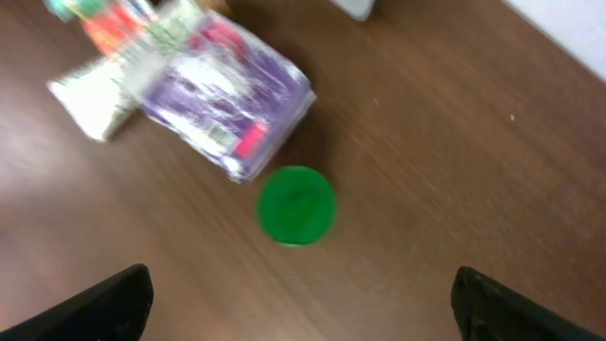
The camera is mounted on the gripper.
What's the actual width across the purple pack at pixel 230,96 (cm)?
13.0 centimetres

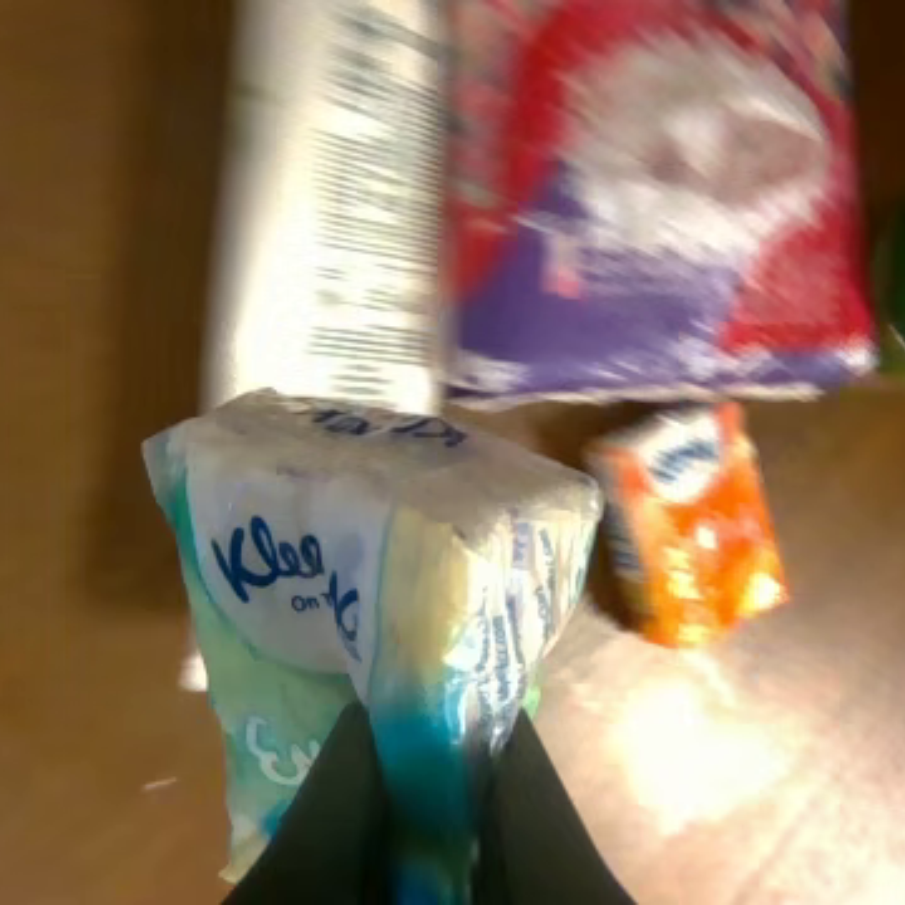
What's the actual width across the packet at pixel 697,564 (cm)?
5.8 centimetres

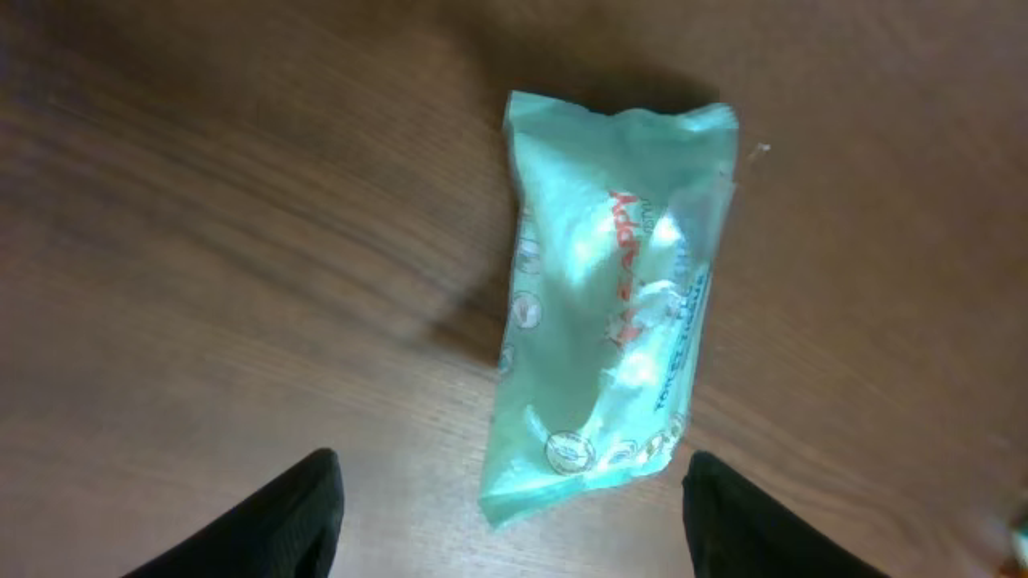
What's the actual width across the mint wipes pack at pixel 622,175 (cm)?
5.3 centimetres

